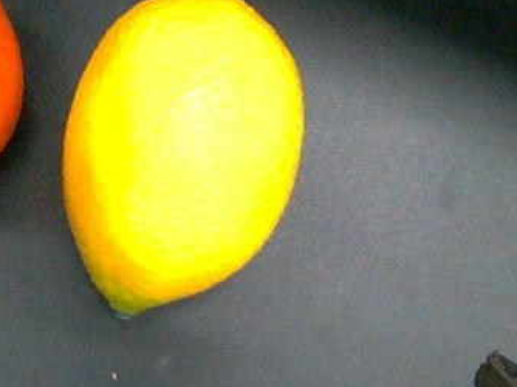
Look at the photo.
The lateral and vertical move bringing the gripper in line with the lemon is 0.5 centimeters left and 1.9 centimeters up.
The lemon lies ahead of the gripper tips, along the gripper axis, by 5.7 centimeters.
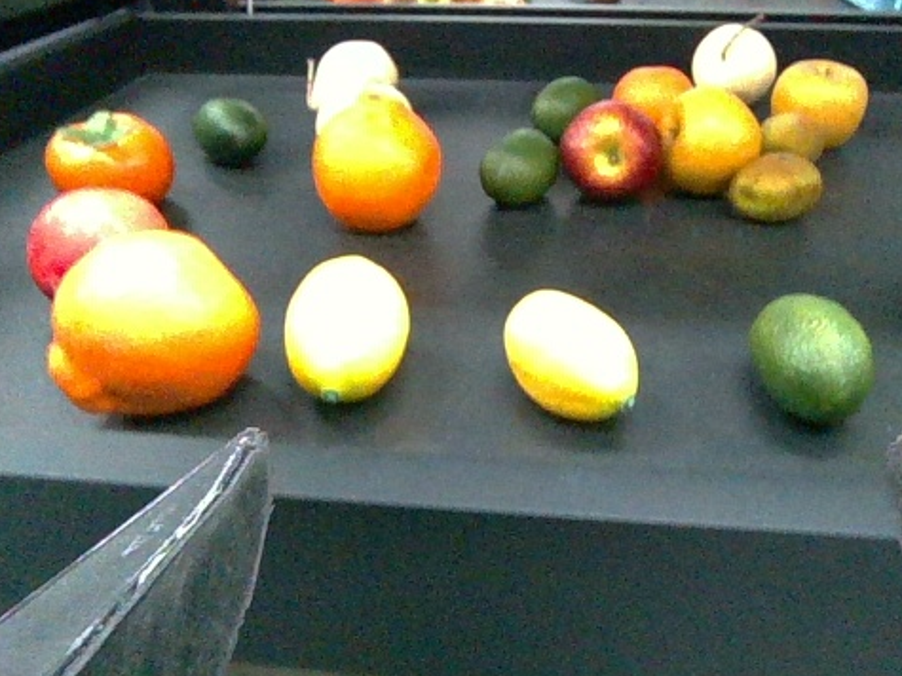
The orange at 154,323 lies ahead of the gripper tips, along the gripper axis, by 22.2 centimeters.
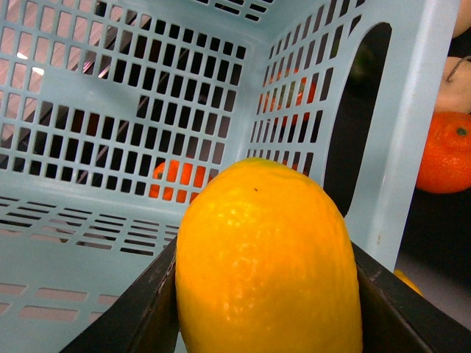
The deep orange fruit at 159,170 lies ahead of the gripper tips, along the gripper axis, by 18.7 centimeters.
